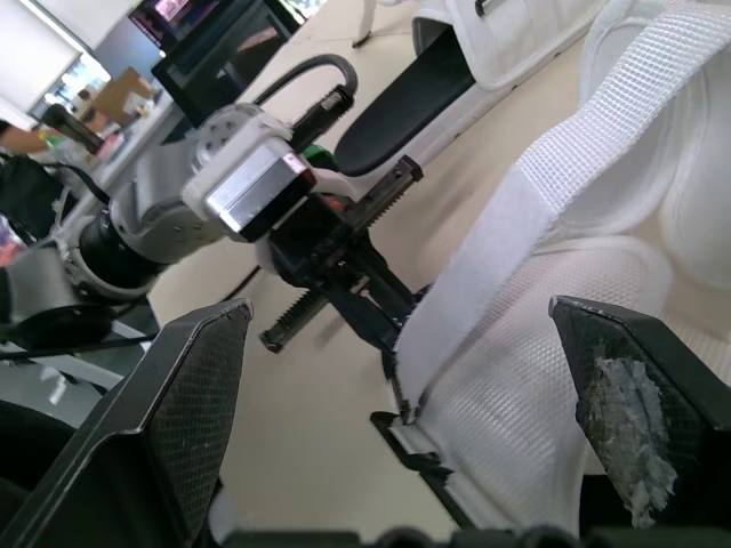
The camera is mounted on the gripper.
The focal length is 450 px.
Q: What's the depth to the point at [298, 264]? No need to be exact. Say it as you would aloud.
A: twenty centimetres
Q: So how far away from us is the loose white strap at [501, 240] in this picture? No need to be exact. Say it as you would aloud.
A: twelve centimetres
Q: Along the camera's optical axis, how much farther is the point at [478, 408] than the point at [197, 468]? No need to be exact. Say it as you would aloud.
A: seven centimetres
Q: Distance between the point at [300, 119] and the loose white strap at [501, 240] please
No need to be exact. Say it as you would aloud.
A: twelve centimetres
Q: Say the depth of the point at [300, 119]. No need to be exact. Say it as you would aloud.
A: twenty centimetres
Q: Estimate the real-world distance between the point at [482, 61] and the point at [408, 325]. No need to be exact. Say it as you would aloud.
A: twenty-one centimetres
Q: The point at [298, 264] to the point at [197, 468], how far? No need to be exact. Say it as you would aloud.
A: fourteen centimetres
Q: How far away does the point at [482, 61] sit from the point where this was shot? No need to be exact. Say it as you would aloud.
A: twenty-eight centimetres
